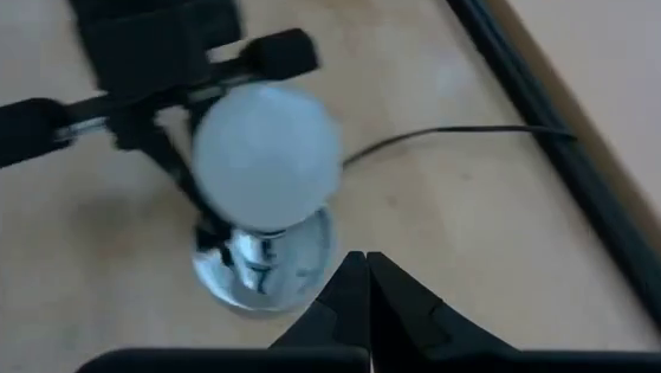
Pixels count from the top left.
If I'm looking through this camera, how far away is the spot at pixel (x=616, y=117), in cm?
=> 38.8 cm
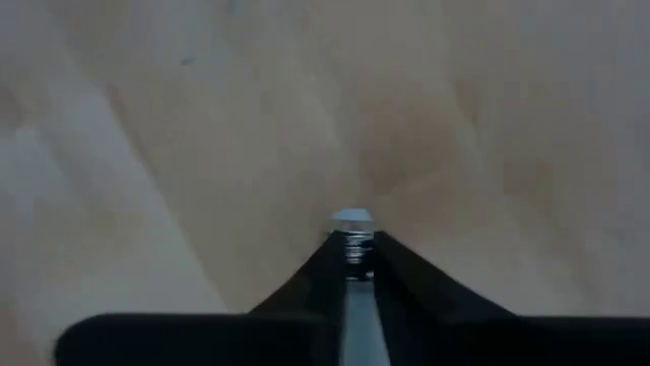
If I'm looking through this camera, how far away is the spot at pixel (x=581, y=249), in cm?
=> 11.3 cm
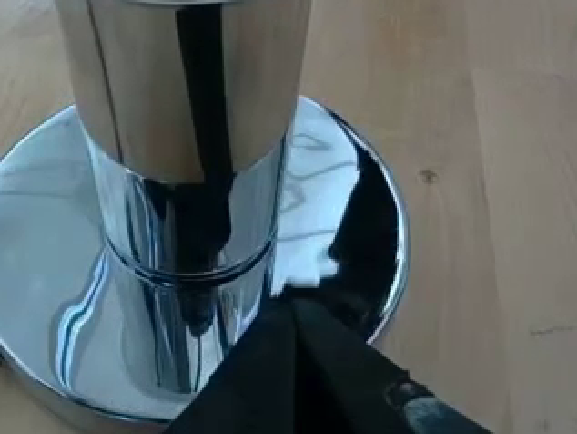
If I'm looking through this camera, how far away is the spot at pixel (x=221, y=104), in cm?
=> 7.9 cm
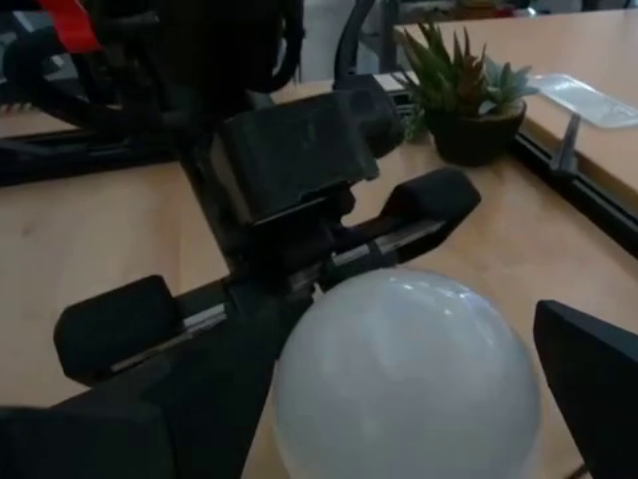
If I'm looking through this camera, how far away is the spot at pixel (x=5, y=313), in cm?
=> 31.7 cm
